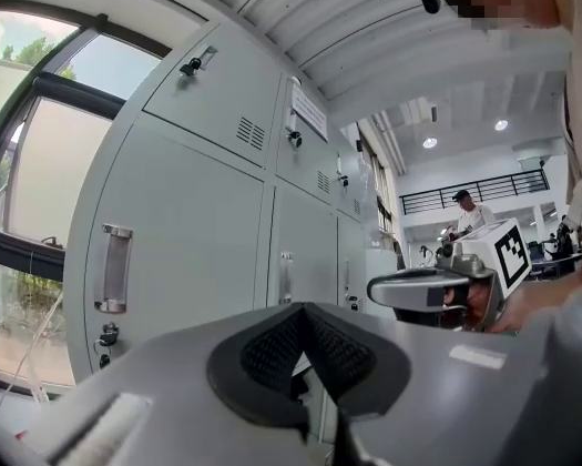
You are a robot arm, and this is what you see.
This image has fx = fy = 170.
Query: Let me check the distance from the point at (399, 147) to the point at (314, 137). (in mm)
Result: About 6874 millimetres, straight-line.
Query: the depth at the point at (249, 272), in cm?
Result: It's about 30.3 centimetres away.
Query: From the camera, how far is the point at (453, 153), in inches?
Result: The point at (453, 153) sits about 173.9 inches away.
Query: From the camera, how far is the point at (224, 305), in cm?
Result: Somewhere near 26.0 centimetres.
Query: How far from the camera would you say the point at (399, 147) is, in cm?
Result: Estimated at 520.7 centimetres.
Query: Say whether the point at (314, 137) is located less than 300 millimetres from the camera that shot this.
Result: no
